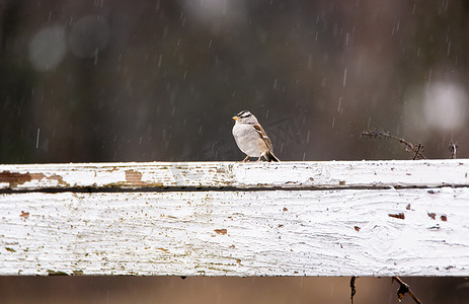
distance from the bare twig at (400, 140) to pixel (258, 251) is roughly 38 cm
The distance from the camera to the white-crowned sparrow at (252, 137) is 191 cm.
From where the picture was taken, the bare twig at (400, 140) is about 149 cm away.
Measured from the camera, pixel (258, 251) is 130 cm away.
